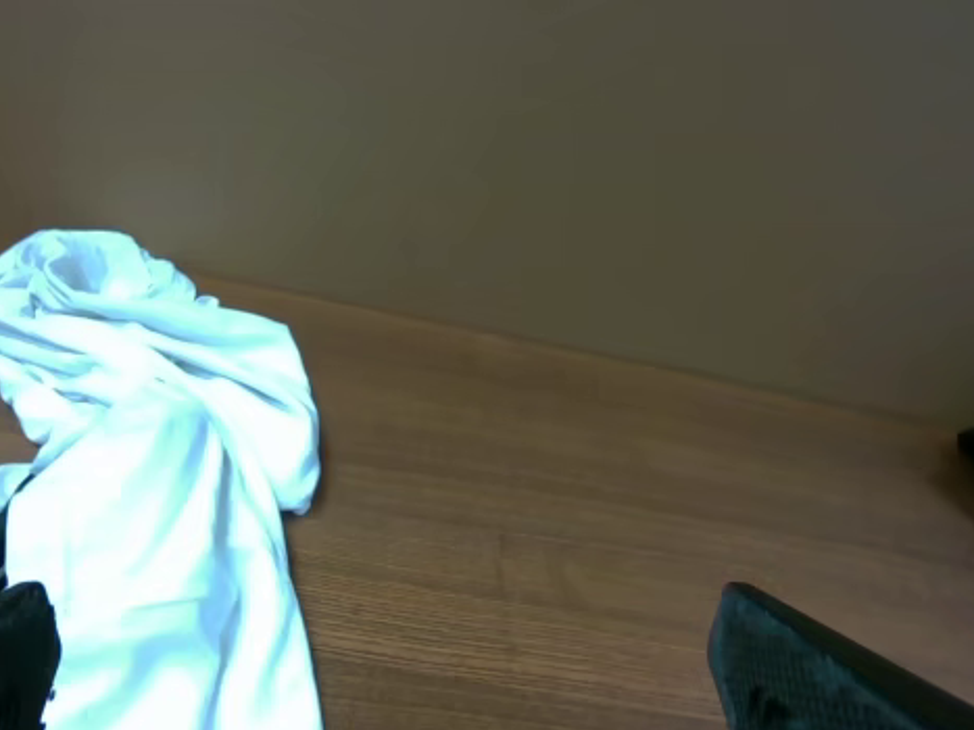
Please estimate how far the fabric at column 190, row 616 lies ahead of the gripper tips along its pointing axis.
11.4 cm.
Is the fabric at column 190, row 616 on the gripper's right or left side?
Left.
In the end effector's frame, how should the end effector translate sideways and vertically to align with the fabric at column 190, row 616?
7.3 cm left and 11.7 cm down.
